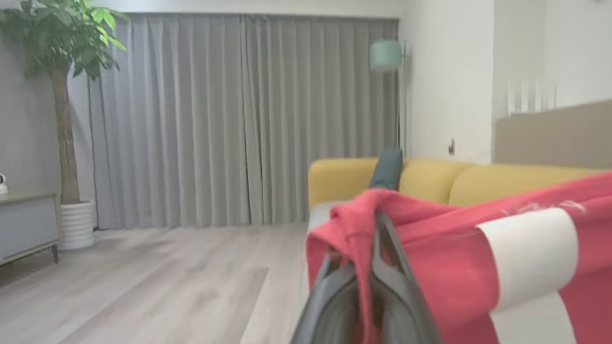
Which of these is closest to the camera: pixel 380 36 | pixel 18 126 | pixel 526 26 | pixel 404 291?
pixel 404 291

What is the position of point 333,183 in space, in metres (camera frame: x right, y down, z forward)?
(0.210, 0.090, 2.645)

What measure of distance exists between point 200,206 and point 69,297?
1.71 meters

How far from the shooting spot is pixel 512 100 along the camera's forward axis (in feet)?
5.04

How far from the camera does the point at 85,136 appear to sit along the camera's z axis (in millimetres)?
3482

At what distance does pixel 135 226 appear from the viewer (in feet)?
11.87

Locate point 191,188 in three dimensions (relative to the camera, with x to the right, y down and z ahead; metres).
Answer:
(-1.107, 0.170, 3.610)

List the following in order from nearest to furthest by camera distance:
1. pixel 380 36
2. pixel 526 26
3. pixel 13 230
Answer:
pixel 526 26, pixel 13 230, pixel 380 36

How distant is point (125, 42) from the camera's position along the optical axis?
3.54 m

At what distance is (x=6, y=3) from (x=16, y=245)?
1677 mm

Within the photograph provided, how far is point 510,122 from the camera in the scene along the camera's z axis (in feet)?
4.80

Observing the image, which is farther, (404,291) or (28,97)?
(28,97)

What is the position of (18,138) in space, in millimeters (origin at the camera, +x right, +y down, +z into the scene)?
(-2008, -231, 2703)

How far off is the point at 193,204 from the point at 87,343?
2216 millimetres

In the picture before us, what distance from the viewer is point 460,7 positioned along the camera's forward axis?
1984mm

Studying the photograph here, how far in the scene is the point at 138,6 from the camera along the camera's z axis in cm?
347.1

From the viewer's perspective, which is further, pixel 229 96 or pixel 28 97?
pixel 229 96

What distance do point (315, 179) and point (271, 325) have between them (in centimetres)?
139.9

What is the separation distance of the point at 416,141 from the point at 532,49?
4.486ft

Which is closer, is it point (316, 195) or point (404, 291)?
point (404, 291)

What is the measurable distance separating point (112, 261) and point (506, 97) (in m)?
2.71

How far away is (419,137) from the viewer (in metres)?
2.81

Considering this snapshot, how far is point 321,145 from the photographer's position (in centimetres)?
357.7
